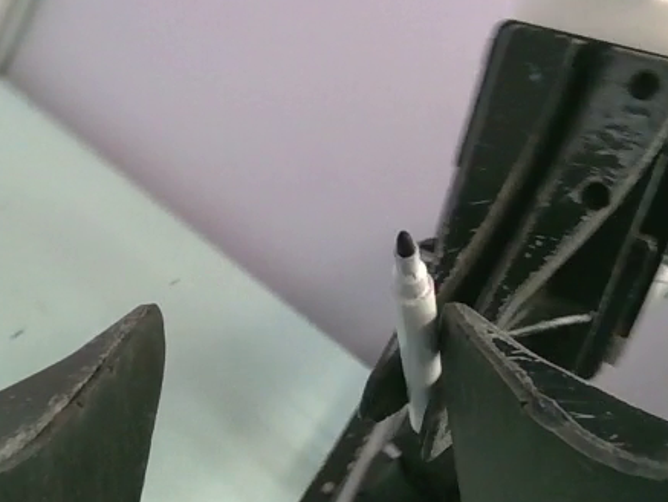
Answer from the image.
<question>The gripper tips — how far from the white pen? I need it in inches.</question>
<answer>1.0 in</answer>
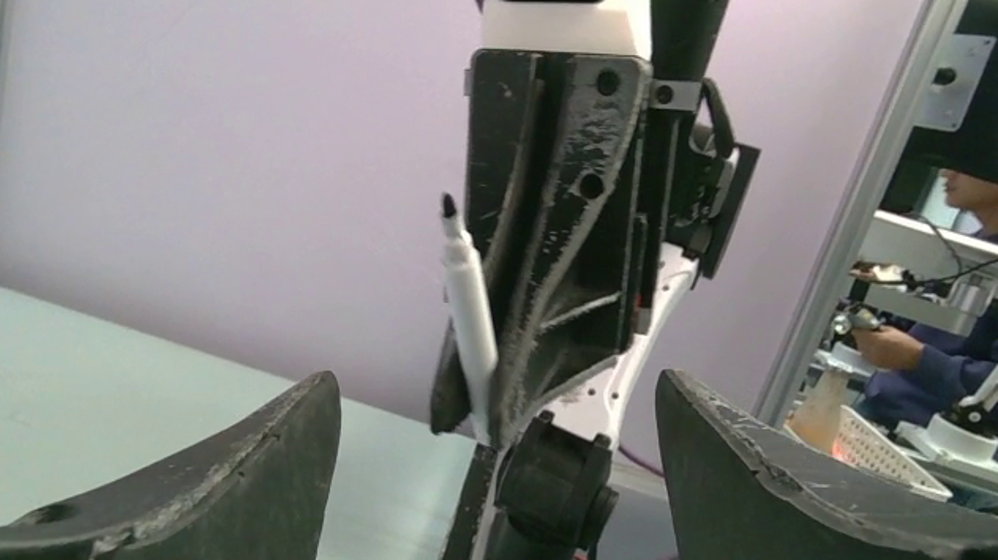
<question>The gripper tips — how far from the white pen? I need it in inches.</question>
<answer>1.0 in</answer>
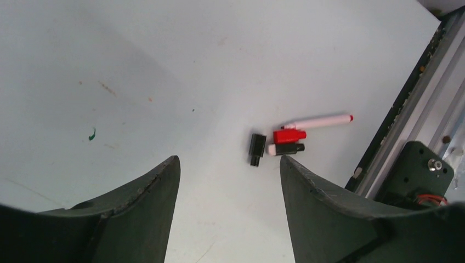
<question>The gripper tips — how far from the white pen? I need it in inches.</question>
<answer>5.9 in</answer>
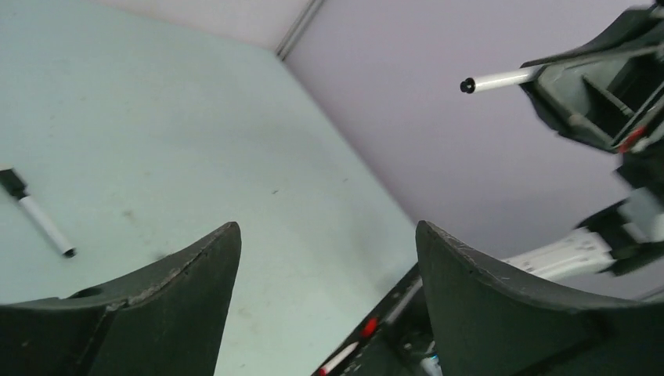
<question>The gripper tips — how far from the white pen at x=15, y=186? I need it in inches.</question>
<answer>13.4 in</answer>
